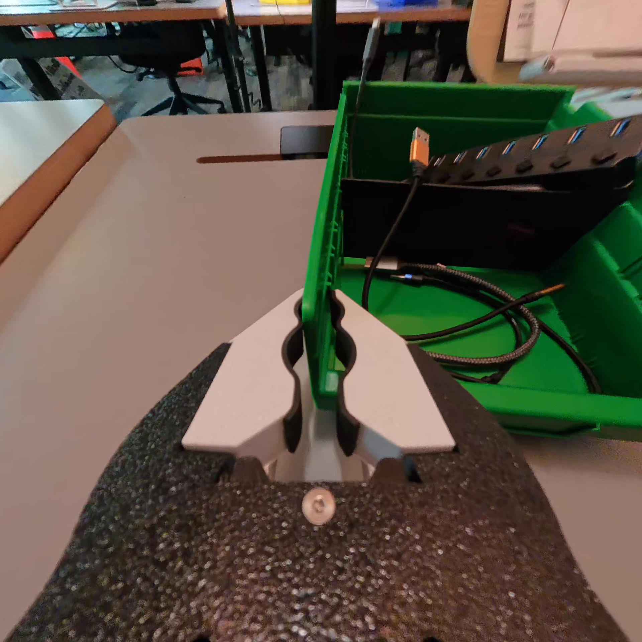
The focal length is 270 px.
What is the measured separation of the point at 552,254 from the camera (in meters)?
0.228

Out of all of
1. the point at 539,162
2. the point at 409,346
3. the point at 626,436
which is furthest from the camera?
the point at 539,162

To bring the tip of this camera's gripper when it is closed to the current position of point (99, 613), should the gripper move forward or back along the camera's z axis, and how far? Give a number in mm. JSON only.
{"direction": "back", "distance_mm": 114}

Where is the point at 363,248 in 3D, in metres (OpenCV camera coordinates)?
(0.039, -0.066, 0.244)

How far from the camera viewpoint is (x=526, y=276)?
24.9 cm

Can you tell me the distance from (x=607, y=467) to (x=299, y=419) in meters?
0.208

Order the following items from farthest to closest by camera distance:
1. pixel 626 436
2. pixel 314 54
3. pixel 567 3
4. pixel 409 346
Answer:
1. pixel 314 54
2. pixel 567 3
3. pixel 626 436
4. pixel 409 346

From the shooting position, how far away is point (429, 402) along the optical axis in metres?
0.075

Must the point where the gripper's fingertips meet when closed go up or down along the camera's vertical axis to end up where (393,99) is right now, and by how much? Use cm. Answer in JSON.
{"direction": "up", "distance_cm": 20.3}

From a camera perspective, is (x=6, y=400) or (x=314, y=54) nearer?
(x=6, y=400)

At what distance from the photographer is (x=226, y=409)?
2.85 inches

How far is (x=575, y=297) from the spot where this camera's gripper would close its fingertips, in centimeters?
21.0

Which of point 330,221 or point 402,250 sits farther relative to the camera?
point 402,250

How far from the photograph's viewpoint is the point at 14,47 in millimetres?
1168

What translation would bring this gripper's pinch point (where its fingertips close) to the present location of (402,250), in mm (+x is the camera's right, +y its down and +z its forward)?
(73, -49, 90)

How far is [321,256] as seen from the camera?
0.130 meters

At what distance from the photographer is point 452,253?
239 mm

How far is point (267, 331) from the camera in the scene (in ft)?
0.335

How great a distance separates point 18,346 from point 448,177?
0.381m

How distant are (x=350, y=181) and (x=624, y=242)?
191 mm

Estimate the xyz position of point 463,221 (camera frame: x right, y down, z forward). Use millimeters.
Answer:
(112, -78, 212)

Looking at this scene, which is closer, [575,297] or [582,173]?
[582,173]

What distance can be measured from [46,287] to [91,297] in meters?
0.049

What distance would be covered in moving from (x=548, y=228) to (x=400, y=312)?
128mm

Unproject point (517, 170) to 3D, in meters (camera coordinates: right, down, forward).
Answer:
(0.147, -0.113, 0.202)

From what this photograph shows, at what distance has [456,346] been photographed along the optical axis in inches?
8.27

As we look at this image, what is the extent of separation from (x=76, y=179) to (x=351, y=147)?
1.187 feet
